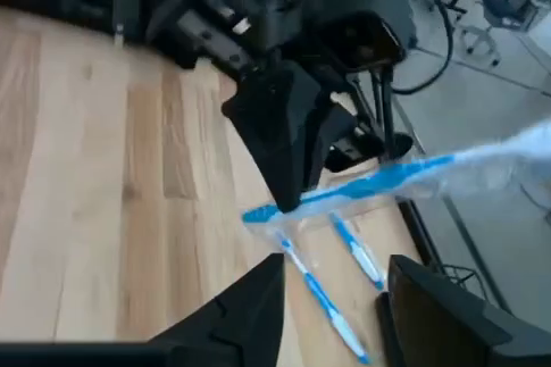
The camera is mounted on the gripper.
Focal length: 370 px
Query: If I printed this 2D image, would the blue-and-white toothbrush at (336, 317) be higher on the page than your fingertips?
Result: No.
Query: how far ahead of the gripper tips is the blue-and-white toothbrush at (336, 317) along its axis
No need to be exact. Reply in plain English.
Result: Looking down the gripper's axis, the fingertips are behind the blue-and-white toothbrush at (336, 317) by 25 cm.
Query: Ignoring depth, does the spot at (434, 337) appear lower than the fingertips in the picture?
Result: Yes.
